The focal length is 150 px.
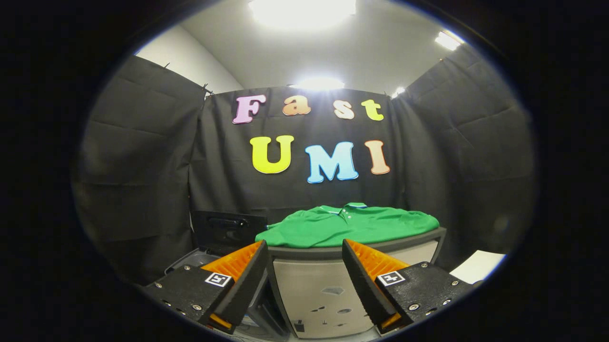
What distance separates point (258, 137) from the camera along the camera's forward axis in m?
1.044

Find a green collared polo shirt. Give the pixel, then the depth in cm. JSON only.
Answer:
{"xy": [349, 225], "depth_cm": 33.8}

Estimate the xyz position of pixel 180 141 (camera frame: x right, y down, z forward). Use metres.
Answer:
(-0.917, -0.260, 0.770)

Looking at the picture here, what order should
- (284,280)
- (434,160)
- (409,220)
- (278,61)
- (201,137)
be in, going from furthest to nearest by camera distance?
(278,61) > (201,137) > (434,160) > (409,220) > (284,280)

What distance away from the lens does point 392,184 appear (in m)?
1.003

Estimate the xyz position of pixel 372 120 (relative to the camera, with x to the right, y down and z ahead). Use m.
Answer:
(0.517, -0.489, 1.108)

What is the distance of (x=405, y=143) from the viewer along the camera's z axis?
1.016 meters

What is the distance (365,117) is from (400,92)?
0.538m

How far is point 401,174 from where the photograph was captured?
1.007 metres

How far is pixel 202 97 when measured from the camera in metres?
0.948

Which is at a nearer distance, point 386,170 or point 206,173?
point 206,173

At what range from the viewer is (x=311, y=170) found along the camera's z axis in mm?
1047

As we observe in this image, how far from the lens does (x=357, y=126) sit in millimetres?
1098

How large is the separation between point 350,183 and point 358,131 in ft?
1.521

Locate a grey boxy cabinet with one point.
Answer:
(328, 289)

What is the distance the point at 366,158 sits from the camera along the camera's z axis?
104.0cm

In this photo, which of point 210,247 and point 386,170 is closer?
point 210,247

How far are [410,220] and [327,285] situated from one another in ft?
0.806

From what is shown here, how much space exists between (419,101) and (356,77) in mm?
1334
